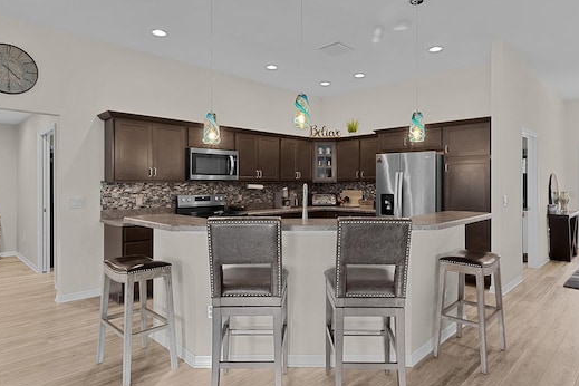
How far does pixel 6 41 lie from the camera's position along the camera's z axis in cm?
398

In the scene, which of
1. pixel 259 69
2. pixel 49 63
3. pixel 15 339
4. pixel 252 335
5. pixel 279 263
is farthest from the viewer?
pixel 259 69

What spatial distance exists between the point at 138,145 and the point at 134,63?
3.71 ft

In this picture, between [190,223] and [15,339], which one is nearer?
[190,223]

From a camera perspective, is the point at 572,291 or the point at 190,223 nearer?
the point at 190,223

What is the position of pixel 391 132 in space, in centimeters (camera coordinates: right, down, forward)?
(153, -91, 564)

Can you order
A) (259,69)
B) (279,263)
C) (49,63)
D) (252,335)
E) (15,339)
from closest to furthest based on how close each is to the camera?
(279,263) → (252,335) → (15,339) → (49,63) → (259,69)

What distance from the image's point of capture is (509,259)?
4570 mm

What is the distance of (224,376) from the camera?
2.64 metres

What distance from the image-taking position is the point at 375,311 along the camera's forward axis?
2183 millimetres

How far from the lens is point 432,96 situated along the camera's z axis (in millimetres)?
5704

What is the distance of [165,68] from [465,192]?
14.0 feet

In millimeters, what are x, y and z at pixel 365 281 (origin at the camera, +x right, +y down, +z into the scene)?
(442, 514, 2186)

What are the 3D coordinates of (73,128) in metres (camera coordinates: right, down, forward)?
(-2.47, -0.73, 4.43)

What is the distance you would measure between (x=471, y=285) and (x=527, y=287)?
0.68m

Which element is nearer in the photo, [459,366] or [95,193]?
[459,366]

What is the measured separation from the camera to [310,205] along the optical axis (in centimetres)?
672

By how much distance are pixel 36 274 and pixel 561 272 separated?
7.67 meters

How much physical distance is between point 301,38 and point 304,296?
300 centimetres

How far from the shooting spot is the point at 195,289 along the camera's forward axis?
274 cm

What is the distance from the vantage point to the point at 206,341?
9.03 feet

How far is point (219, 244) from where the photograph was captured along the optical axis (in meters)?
2.14

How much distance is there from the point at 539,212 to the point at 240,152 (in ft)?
15.4
